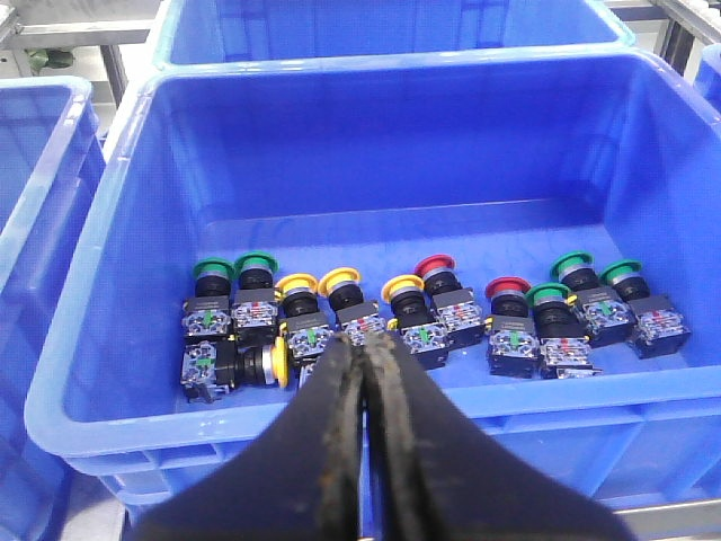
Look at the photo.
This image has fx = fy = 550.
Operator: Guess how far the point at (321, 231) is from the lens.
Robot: Close to 54.7 cm.
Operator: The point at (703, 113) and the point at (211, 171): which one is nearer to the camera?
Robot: It's the point at (703, 113).
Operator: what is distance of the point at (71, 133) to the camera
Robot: 39.4 cm or so.
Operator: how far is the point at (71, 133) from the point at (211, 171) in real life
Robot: Just about 13.6 cm.
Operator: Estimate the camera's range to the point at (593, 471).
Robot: The camera is 31.9 cm from the point at (593, 471).
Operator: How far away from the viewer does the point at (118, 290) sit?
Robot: Estimated at 32.6 cm.
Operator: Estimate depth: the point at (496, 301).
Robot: Close to 45.6 cm.
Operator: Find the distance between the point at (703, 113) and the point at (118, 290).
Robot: Around 41.8 cm.
